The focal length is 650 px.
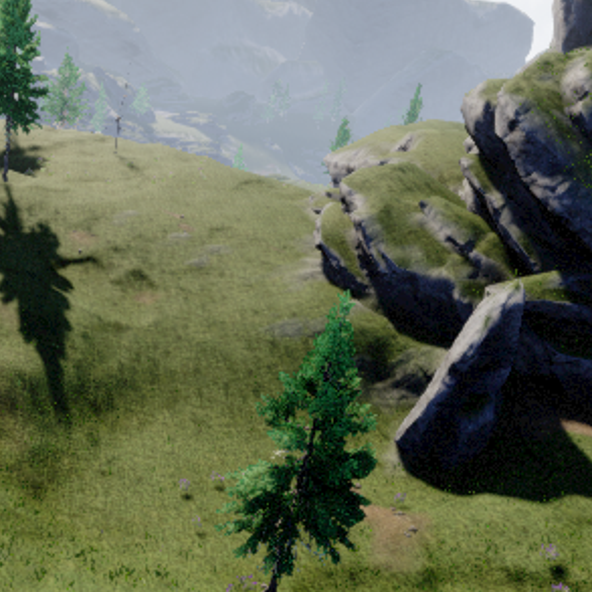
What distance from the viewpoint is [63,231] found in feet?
140

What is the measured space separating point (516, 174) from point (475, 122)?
4.34 metres

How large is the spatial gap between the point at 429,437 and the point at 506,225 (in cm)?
1398

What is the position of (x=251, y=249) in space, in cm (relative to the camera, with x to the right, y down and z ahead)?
(-335, -334, 4540)

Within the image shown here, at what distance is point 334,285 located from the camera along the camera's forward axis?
41259mm

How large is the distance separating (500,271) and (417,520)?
15994 millimetres

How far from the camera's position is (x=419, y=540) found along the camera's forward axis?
25.8 metres

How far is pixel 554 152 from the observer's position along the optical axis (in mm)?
33813

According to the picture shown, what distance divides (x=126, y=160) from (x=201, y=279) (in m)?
23.1

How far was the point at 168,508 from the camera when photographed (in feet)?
85.8

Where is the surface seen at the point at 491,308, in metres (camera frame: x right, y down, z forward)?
(8.61, 0.48, 30.47)

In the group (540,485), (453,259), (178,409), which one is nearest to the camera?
(540,485)

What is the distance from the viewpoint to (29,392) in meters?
28.7

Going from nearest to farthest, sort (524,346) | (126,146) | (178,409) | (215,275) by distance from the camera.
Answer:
(178,409)
(524,346)
(215,275)
(126,146)

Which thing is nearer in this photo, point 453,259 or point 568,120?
point 568,120

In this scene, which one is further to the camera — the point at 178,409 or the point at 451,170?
the point at 451,170

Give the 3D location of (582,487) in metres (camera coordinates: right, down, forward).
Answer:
(11.31, 7.66, 27.89)

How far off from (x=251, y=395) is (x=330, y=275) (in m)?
11.5

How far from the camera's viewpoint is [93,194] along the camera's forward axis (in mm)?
48952

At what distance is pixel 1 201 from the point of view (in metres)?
43.0

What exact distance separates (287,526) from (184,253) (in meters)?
27.5

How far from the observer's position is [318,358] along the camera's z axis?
1760 cm

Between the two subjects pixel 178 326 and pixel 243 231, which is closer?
pixel 178 326
